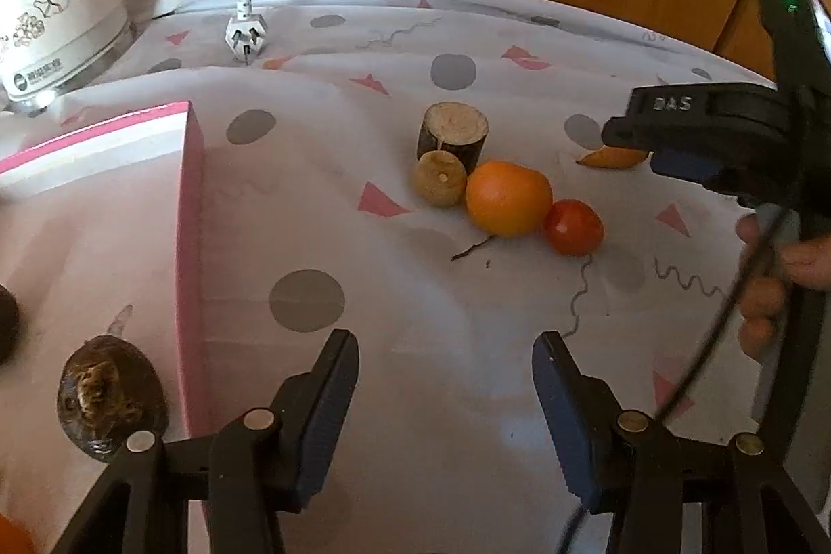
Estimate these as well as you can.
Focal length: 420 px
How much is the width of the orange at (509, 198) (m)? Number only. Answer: 0.039
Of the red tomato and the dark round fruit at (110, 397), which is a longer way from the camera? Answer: red tomato
